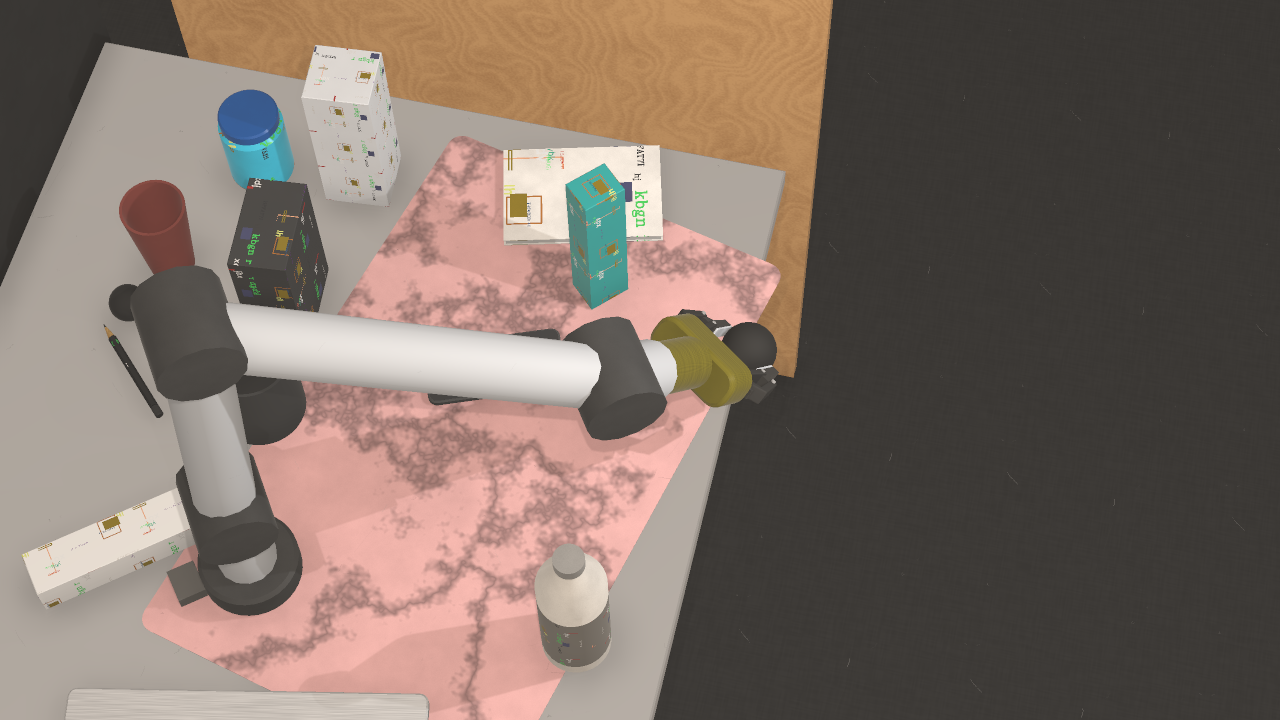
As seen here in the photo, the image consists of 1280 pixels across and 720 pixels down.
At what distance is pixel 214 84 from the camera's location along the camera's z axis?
255.7 centimetres

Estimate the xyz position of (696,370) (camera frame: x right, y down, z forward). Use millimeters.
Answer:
(53, 10, 2127)

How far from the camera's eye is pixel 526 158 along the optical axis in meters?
2.491

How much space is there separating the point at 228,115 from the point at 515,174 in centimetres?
31.4

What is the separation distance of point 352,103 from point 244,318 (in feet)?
1.649

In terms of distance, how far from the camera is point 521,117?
2869 mm

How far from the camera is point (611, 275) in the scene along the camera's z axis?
2.374m

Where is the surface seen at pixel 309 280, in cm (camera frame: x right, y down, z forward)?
(-34.3, -8.2, 235.3)

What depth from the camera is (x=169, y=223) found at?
2420mm

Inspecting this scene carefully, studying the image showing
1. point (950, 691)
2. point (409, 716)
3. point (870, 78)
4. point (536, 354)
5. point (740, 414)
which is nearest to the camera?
point (536, 354)

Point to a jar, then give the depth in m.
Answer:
[254,138], 2.396 m

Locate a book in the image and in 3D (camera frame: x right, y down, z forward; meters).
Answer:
[557,167], at (-0.090, -0.211, 2.485)

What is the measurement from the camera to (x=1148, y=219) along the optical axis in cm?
341.9

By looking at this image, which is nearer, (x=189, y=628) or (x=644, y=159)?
(x=189, y=628)

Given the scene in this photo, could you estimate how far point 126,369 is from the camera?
2.383 metres

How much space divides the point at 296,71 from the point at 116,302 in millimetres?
613

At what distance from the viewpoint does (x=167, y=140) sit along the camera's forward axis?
8.271 ft

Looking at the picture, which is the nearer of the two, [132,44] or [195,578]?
[195,578]

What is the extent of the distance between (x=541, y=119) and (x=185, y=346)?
1.114m
